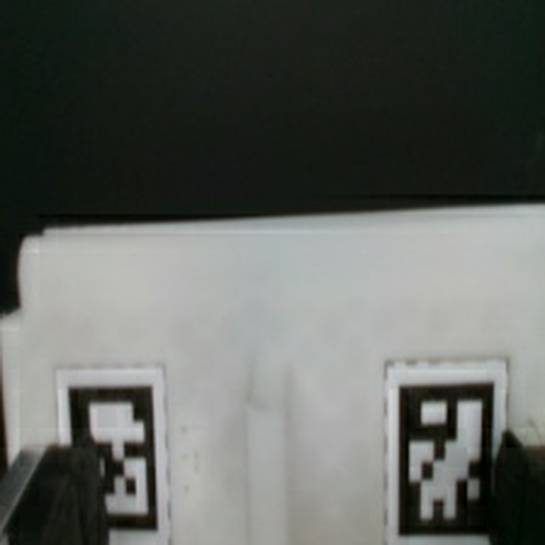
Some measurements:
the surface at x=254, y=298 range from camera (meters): 0.08
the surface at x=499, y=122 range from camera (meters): 0.09
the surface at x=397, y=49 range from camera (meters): 0.09
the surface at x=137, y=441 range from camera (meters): 0.09
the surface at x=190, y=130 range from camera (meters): 0.09
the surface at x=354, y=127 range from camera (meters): 0.09
